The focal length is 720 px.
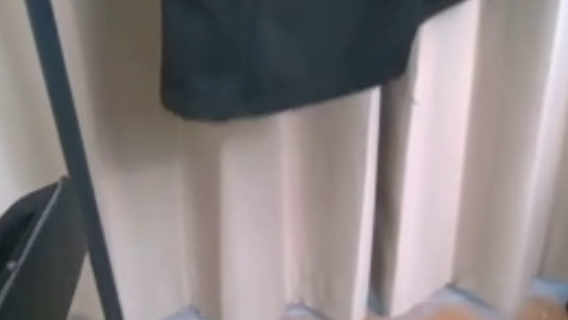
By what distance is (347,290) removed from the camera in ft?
3.75

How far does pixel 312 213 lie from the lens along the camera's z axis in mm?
1100

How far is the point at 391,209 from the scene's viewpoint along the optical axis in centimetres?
107.2

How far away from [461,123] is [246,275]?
0.39m

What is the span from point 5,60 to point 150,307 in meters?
0.47

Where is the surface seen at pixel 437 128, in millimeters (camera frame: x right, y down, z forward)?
(214, -44, 1013)

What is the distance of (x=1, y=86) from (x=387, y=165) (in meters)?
0.53

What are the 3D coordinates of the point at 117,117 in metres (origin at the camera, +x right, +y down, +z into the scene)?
(-0.222, -0.056, 0.976)

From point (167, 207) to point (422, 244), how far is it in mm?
401

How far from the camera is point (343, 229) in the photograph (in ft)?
3.53

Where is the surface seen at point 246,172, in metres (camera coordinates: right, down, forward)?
(-0.051, 0.017, 1.010)

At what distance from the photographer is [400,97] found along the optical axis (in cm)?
96.0

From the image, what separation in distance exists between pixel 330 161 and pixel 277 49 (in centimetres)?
49.8

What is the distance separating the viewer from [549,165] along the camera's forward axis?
1068mm

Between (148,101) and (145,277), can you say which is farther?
(145,277)

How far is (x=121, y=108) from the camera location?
97.2 cm

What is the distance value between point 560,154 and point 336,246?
1.186ft

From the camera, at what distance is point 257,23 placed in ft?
1.70

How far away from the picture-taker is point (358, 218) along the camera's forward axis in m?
1.05
